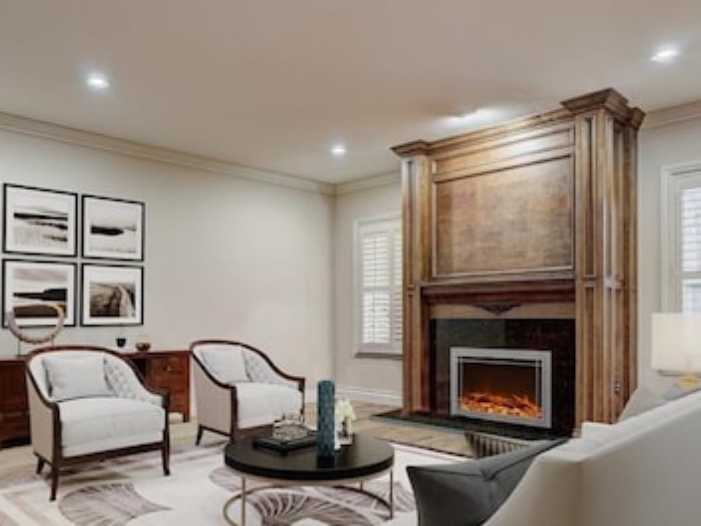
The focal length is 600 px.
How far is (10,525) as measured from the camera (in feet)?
9.83

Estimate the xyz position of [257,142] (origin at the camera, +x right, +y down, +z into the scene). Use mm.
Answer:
(-989, -1246, 6381)

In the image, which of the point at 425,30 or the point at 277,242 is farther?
the point at 277,242

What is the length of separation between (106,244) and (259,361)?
2.01 metres

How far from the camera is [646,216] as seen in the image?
18.8 ft

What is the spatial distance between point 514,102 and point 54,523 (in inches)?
186

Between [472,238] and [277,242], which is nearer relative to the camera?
[472,238]

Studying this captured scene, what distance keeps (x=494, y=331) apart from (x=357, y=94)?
2.67 m

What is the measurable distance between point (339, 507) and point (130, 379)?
2.00 metres

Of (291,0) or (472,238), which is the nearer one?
(291,0)

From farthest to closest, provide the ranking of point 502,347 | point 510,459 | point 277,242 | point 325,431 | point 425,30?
1. point 277,242
2. point 502,347
3. point 425,30
4. point 325,431
5. point 510,459

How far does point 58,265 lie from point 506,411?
4577mm

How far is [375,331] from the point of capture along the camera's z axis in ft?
25.8

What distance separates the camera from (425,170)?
646cm

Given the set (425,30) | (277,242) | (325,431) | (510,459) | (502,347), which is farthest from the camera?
(277,242)

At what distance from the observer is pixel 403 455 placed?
468 cm

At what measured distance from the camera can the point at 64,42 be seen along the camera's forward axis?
400 centimetres

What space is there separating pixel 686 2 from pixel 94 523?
14.8ft

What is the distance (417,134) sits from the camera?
20.7ft

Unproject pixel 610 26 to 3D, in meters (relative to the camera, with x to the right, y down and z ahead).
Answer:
(1.62, -1.47, 4.08)

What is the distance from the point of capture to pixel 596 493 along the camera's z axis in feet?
3.97

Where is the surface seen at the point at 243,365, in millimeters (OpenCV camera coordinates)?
(-975, 940, 5318)

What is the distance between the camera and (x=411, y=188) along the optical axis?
6536 mm
